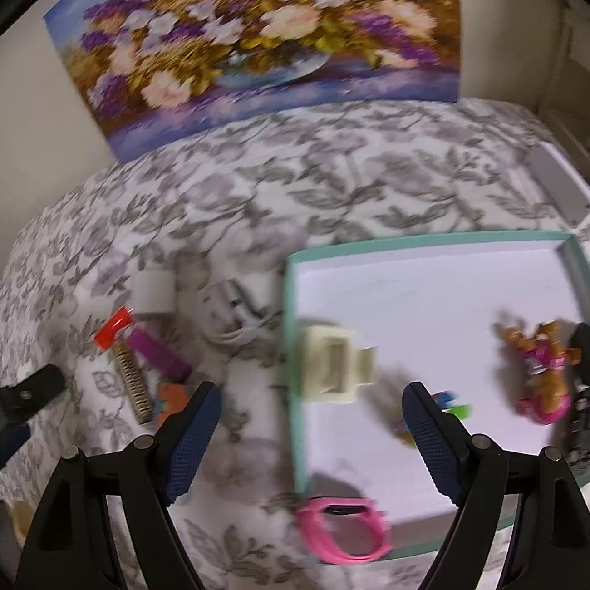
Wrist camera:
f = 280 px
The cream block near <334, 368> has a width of 0.046 m.
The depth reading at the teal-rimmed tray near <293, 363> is 0.180 m.
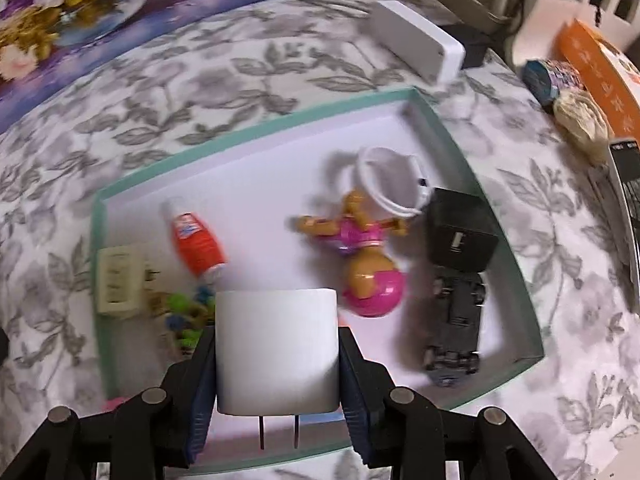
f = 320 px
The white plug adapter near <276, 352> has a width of 0.039 m.
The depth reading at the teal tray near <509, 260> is 0.173 m.
